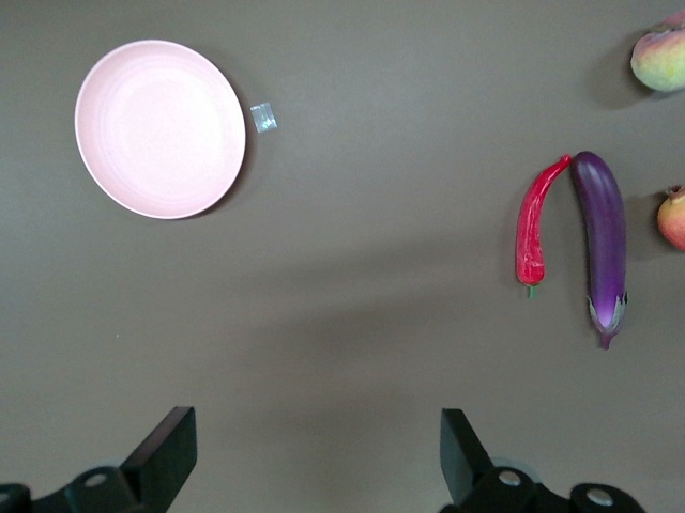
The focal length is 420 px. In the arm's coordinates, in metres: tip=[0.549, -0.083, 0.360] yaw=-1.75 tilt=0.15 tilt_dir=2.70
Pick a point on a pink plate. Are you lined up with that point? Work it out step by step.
Pink plate: at (161, 122)
Going straight down, the gripper lands at: (348, 244)
Offset right in the picture ~ -0.218 m
Offset up in the picture ~ 0.150 m
Picture right, in the arm's axes = (cos(yaw), sin(yaw)) = (cos(-1.75), sin(-1.75)) = (-0.178, -0.984)
Picture up, in the arm's axes = (-sin(yaw), cos(yaw)) = (0.984, -0.178)
Move = offset right * picture right + offset up * picture up = -0.218 * (-0.178, -0.984) + 0.150 * (0.984, -0.178) = (0.186, 0.188) m
New position = tip + move = (0.549, -0.083) + (0.186, 0.188) = (0.735, 0.105) m
Length of the move = sqrt(0.186**2 + 0.188**2) = 0.264 m
Lined up (within 0.02 m)? 0.264 >= 0.02, so no
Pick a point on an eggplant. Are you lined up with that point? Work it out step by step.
Eggplant: at (595, 184)
Going straight down, the gripper lands at: (348, 244)
Offset right in the picture ~ 0.281 m
Offset up in the picture ~ 0.071 m
Picture right, in the arm's axes = (cos(yaw), sin(yaw)) = (cos(-1.75), sin(-1.75)) = (-0.178, -0.984)
Picture up, in the arm's axes = (-sin(yaw), cos(yaw)) = (0.984, -0.178)
Move = offset right * picture right + offset up * picture up = 0.281 * (-0.178, -0.984) + 0.071 * (0.984, -0.178) = (0.020, -0.289) m
New position = tip + move = (0.549, -0.083) + (0.020, -0.289) = (0.569, -0.372) m
Length of the move = sqrt(0.020**2 + (-0.289)**2) = 0.290 m
Lined up (within 0.02 m)? 0.290 >= 0.02, so no
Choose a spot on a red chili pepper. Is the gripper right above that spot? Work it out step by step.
Red chili pepper: at (529, 250)
Going straight down, the gripper lands at: (348, 244)
Offset right in the picture ~ 0.218 m
Offset up in the picture ~ -0.007 m
Picture right, in the arm's axes = (cos(yaw), sin(yaw)) = (cos(-1.75), sin(-1.75)) = (-0.178, -0.984)
Picture up, in the arm's axes = (-sin(yaw), cos(yaw)) = (0.984, -0.178)
Move = offset right * picture right + offset up * picture up = 0.218 * (-0.178, -0.984) + (-0.007) * (0.984, -0.178) = (-0.046, -0.213) m
New position = tip + move = (0.549, -0.083) + (-0.046, -0.213) = (0.503, -0.296) m
Length of the move = sqrt((-0.046)**2 + (-0.213)**2) = 0.218 m
Lined up (within 0.02 m)? 0.218 >= 0.02, so no
